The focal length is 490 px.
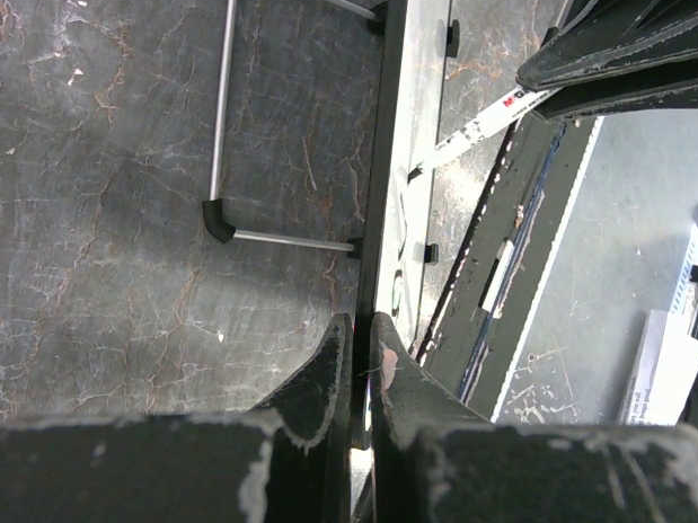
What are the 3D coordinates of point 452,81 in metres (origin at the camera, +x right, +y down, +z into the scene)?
(0.083, -0.143, 0.384)

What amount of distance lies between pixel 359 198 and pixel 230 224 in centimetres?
9.5

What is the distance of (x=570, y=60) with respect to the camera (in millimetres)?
165

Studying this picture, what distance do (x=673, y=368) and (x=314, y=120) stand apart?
0.626 m

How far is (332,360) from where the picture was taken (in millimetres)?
105

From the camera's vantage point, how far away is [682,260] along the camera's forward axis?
2.381ft

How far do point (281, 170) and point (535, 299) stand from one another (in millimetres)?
303

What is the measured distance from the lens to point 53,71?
225mm

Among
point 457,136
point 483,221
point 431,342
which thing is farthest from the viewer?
point 483,221

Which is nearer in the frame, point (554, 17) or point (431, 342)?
point (431, 342)

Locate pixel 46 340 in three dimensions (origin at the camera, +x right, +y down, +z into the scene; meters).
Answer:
(-0.142, 0.038, 0.233)

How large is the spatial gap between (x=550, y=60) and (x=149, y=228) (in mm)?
203

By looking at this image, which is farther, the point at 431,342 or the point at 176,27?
the point at 431,342

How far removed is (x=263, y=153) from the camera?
291mm

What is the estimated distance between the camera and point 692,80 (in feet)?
0.490

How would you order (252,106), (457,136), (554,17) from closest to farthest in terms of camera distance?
(457,136) → (252,106) → (554,17)

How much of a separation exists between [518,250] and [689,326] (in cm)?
51.6

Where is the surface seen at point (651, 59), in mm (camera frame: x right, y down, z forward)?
(95, -64, 149)

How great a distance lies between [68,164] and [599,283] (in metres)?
0.544

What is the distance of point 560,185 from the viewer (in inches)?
19.30

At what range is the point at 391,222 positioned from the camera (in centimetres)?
14.9

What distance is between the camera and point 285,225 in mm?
305

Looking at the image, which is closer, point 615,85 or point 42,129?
point 615,85
